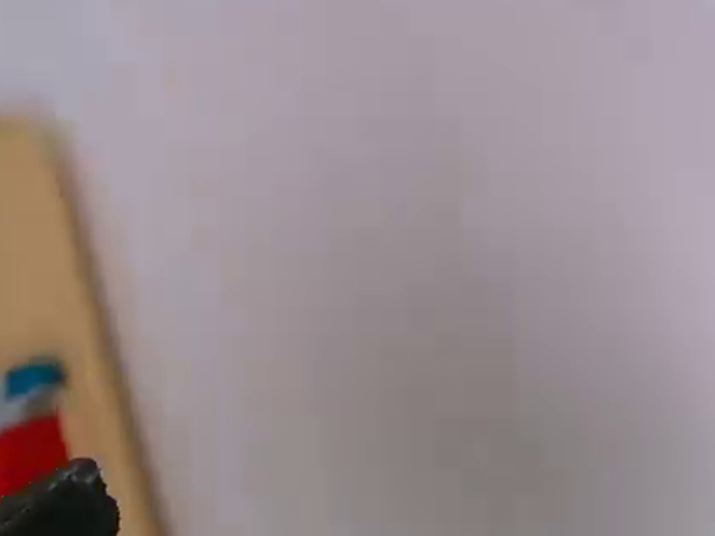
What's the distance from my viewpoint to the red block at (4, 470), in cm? 22.2 cm
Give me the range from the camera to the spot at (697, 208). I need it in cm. 17.8 cm
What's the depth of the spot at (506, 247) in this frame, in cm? 19.8 cm
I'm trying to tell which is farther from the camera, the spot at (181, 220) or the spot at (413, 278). the spot at (181, 220)
